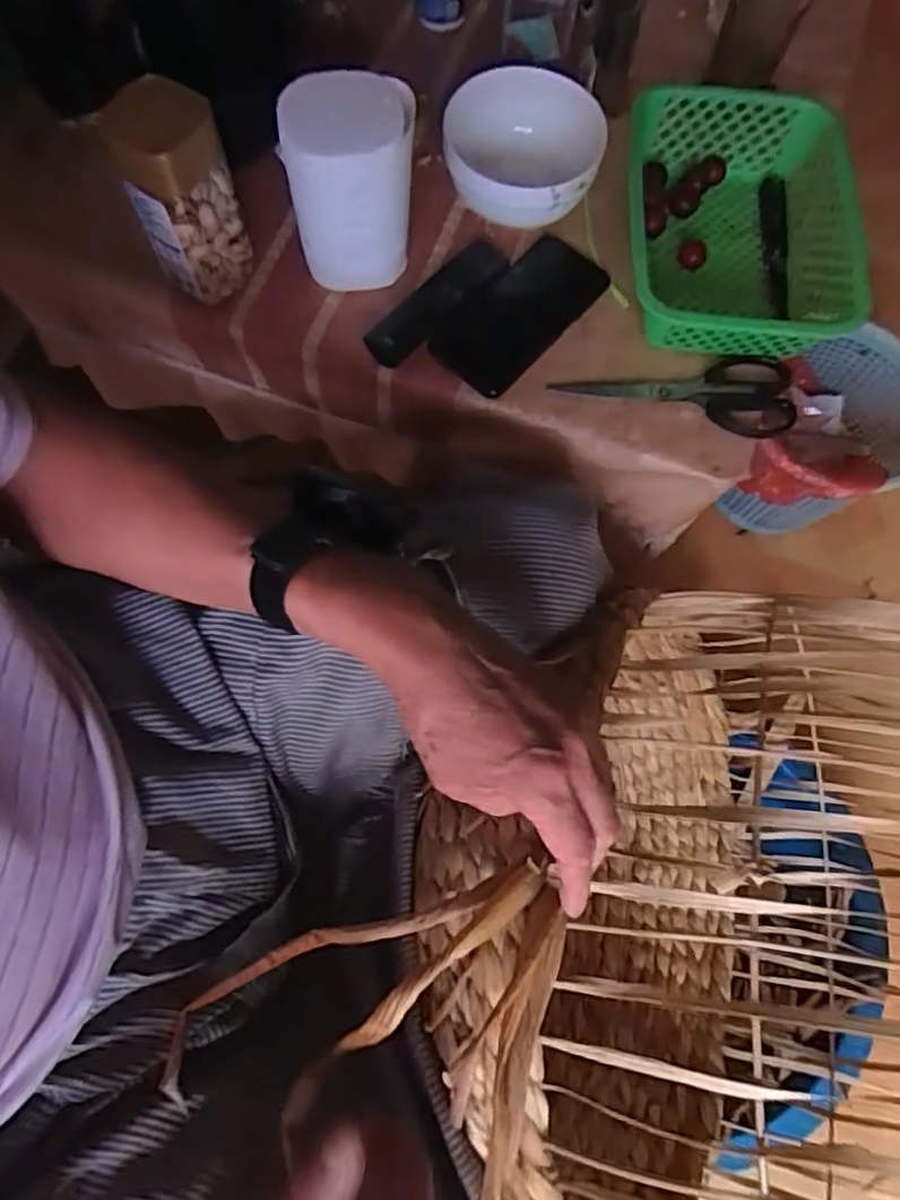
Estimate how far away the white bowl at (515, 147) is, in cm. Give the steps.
Opposite edges: (443, 144), (607, 144)
Physical span parallel to the image plane ≈ 14.4 cm
Span in pixels = 607 - 443 = 164 px
Focal length ≈ 700 px
Depth = focal length * physical span / span in pixels = 700 * 14.4 / 164 = 61.5 cm
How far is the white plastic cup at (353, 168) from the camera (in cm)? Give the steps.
Opposite edges: (345, 70), (345, 293)
Physical span parallel to the image plane ≈ 17.8 cm
Span in pixels = 293 - 70 = 223 px
Depth = focal length * physical span / span in pixels = 700 * 17.8 / 223 = 55.9 cm
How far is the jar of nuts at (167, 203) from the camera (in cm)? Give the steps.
Opposite edges: (134, 81), (235, 293)
Physical span parallel to the image plane ≈ 18.1 cm
Span in pixels = sqrt((235 - 134)^2 + (293 - 81)^2) = 235 px
Depth = focal length * physical span / span in pixels = 700 * 18.1 / 235 = 53.9 cm
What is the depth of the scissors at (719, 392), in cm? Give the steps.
Opposite edges: (547, 386), (796, 414)
Physical span parallel to the image plane ≈ 20.7 cm
Span in pixels = sqrt((796 - 547)^2 + (414 - 386)^2) = 251 px
Depth = focal length * physical span / span in pixels = 700 * 20.7 / 251 = 57.7 cm
